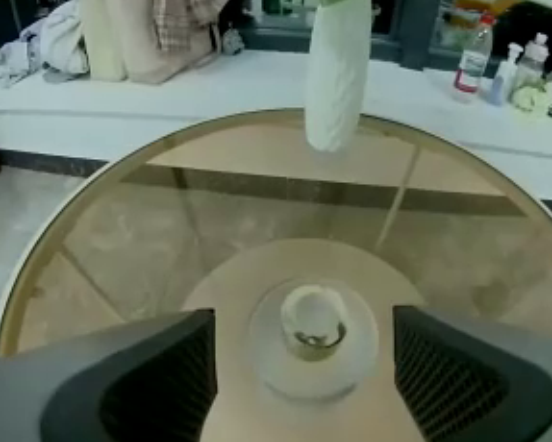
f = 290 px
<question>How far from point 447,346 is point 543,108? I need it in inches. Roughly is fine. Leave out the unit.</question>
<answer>36</answer>
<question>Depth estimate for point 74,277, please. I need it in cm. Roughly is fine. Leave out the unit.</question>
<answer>33</answer>
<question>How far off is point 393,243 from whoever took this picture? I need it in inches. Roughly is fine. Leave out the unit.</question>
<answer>22</answer>
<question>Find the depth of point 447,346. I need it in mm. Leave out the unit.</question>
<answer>66</answer>
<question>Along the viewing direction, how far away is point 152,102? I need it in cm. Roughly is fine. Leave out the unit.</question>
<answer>73</answer>
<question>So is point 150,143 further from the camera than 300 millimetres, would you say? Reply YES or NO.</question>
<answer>YES.</answer>
